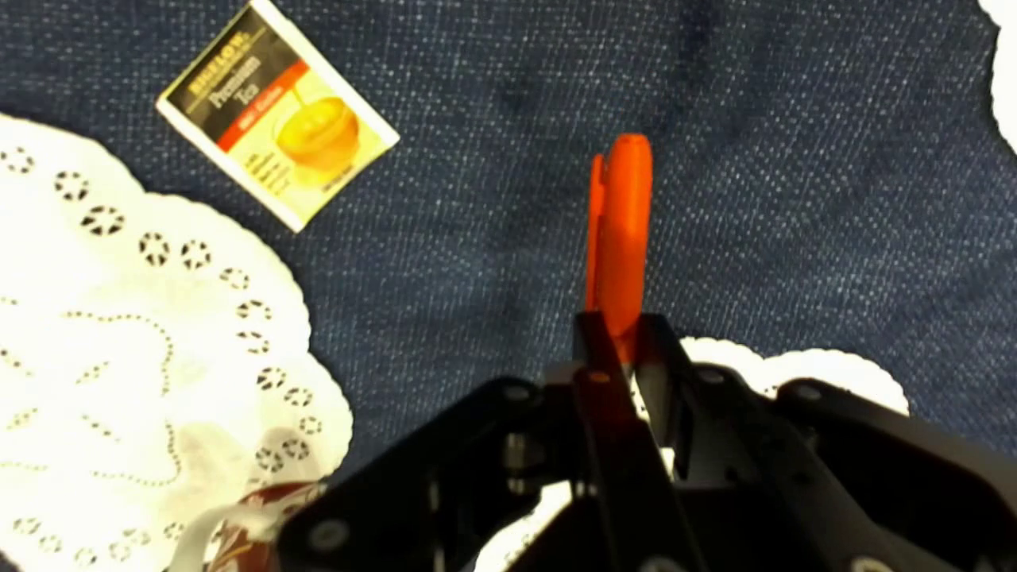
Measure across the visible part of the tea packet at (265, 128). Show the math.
Physical span ~ 5.6 cm
Endpoints: (223, 171), (330, 64)
Apparent span = sqrt((330 - 223)**2 + (171 - 64)**2) = 151 px
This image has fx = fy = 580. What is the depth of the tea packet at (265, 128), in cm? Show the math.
Depth = focal length * physical span / apparent span = 580 * 5.6 / 151 = 21.5 cm
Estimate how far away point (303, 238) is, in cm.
22.7
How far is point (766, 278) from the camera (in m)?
0.25
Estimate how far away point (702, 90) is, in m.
0.21
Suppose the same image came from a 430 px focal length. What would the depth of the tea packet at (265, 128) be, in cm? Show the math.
Depth = focal length * physical span / apparent span = 430 * 5.6 / 151 = 15.9 cm
